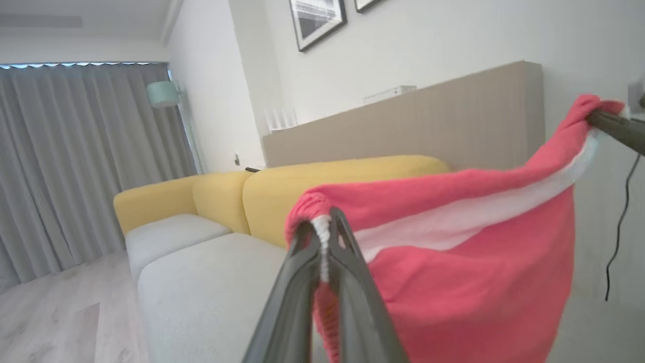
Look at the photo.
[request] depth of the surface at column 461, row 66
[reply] Approximately 102.2 cm.
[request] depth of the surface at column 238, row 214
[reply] Approximately 157.4 cm.
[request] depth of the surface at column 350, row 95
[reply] Approximately 146.8 cm.
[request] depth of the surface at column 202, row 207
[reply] Approximately 221.1 cm.
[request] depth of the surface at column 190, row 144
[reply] Approximately 319.4 cm.
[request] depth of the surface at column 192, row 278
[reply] Approximately 93.1 cm.
